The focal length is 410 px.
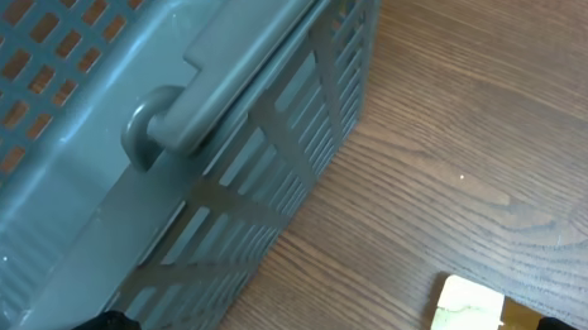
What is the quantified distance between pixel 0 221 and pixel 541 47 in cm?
51.7

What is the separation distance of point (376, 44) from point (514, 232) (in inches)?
8.28

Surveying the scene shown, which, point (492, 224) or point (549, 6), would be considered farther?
point (549, 6)

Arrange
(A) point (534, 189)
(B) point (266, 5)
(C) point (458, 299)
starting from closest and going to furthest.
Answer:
(B) point (266, 5), (C) point (458, 299), (A) point (534, 189)

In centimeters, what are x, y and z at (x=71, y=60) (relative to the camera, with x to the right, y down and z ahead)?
(-19.1, -9.0, 37.7)

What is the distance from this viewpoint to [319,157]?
29.4cm

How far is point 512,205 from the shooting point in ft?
1.078

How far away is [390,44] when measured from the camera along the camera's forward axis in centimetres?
38.9

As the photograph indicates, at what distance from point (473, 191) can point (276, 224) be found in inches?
6.76

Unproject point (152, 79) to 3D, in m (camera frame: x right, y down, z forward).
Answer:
(-0.133, -0.081, 0.408)

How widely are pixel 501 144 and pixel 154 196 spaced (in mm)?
315

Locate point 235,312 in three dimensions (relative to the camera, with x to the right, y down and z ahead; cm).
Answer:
(-5.0, 12.9, 35.5)

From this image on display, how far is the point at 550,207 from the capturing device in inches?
12.65

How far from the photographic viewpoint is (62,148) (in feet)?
1.328

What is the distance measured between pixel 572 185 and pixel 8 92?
46.2cm

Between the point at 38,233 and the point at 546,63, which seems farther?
the point at 38,233

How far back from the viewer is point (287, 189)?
26.1 cm

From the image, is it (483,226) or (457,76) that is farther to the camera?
(457,76)

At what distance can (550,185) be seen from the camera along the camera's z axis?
326mm

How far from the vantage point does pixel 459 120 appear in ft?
1.170

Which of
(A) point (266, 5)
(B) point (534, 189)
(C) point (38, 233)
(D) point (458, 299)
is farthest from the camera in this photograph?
(C) point (38, 233)

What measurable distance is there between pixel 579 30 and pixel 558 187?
148mm

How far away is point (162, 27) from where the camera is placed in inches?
16.44
